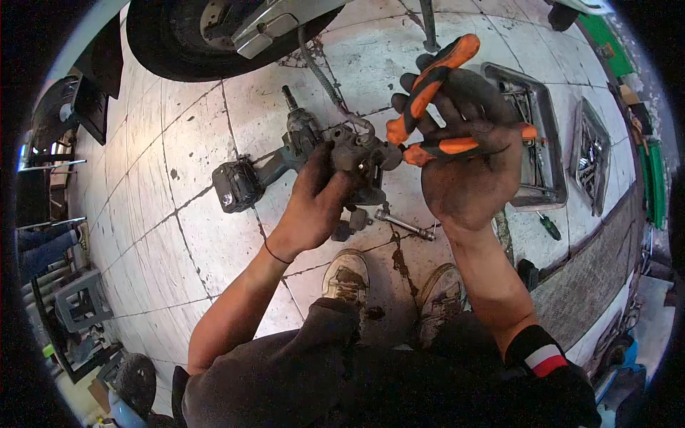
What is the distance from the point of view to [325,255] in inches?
20.31

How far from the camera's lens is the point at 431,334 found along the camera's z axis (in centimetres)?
45.0

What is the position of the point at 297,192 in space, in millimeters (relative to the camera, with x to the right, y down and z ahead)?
(-58, -32, 229)

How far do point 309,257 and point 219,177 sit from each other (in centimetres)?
28.9

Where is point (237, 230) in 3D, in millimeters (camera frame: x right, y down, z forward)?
(-301, 20, 525)

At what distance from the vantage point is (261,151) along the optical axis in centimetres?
49.4

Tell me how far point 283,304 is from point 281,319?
5.3cm

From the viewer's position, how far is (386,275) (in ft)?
1.702

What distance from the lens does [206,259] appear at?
0.549 m

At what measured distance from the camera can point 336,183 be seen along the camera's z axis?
20.4 cm

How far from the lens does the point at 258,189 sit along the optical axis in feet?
1.493

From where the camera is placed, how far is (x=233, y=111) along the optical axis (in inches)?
18.89

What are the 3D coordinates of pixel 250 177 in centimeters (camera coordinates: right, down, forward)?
(-22.1, -9.8, 44.0)

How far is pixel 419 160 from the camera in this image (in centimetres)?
18.0
